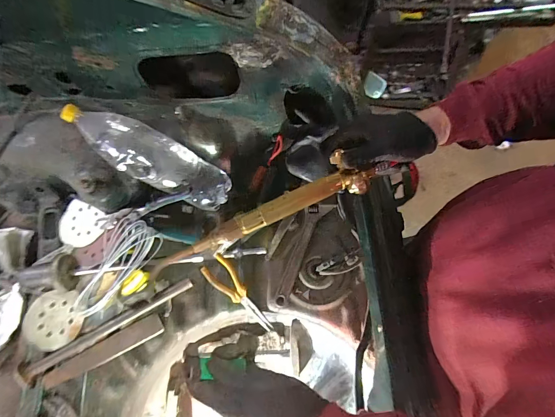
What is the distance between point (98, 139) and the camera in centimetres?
60.9

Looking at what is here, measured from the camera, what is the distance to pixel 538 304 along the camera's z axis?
9.95 inches

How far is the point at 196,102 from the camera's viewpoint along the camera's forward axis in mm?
672

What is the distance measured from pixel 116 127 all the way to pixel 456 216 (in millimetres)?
615

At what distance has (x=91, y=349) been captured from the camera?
26.96 inches

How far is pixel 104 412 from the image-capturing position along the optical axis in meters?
0.667

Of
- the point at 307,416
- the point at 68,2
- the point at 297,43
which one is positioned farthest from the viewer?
the point at 297,43

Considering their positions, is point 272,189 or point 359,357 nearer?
point 359,357

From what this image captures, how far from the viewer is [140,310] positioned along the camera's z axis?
0.700 m

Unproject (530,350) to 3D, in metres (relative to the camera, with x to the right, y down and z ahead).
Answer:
(0.196, 0.110, 0.252)

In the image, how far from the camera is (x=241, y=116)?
724 mm

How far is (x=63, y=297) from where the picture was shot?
72.0 cm

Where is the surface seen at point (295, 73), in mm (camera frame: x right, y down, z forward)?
(36, -269, 650)

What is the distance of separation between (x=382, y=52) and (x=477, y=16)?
49.8 cm

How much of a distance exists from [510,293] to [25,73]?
0.796 metres

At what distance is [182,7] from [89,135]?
314 millimetres

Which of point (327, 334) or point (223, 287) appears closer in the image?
point (223, 287)

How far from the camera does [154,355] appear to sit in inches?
27.54

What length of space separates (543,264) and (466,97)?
0.845 feet

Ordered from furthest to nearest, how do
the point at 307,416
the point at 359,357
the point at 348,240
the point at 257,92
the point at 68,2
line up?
1. the point at 348,240
2. the point at 257,92
3. the point at 359,357
4. the point at 68,2
5. the point at 307,416

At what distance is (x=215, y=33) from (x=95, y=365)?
0.690m

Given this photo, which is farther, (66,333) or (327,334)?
(327,334)

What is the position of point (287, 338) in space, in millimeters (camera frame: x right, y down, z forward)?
(27, 331, 833)
